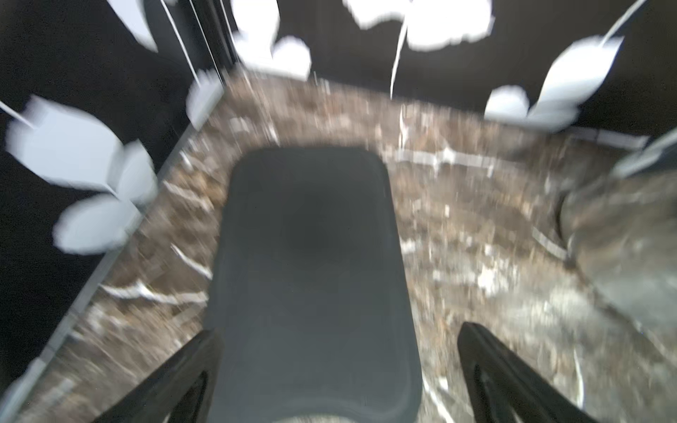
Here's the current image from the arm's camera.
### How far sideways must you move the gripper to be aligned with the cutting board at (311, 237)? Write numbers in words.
three centimetres to the left

